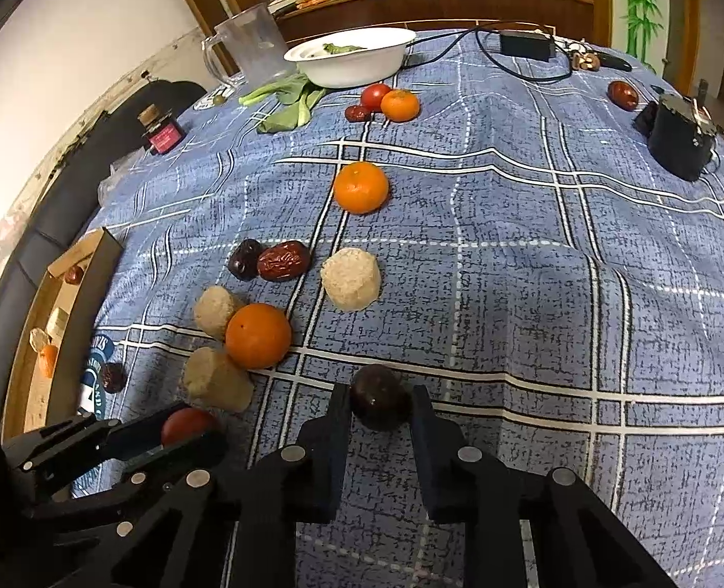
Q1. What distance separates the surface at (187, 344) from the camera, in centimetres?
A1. The surface at (187, 344) appears at a camera distance of 18.0 centimetres.

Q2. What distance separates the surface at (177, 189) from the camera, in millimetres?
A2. The estimated depth of the surface at (177, 189) from the camera is 308 millimetres.

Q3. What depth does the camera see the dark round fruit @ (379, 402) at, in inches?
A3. Measured from the camera, the dark round fruit @ (379, 402) is 4.3 inches away.

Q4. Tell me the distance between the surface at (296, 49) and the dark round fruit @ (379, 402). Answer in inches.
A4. distance from the surface at (296, 49) to the dark round fruit @ (379, 402) is roughly 15.8 inches

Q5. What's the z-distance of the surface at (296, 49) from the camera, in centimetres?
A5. The surface at (296, 49) lies at roughly 29.5 centimetres from the camera.

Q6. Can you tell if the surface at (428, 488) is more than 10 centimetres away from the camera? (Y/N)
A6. N.

